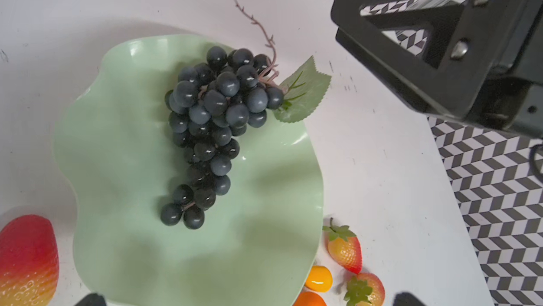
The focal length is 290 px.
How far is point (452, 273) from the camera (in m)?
0.486
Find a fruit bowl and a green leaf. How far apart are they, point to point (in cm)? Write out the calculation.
Fruit bowl: at (217, 279), depth ≈ 23.1 cm
Green leaf: at (307, 84), depth ≈ 24.1 cm
Offset across the image ≈ 16.4 cm
Depth offset = 24.1 − 23.1 = 1.0 cm
Total distance = √(offset across the image² + depth offset²) = √(16.4² + 1.0²) = 16.4 cm
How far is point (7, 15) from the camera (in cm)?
22.7
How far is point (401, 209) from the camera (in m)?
0.463
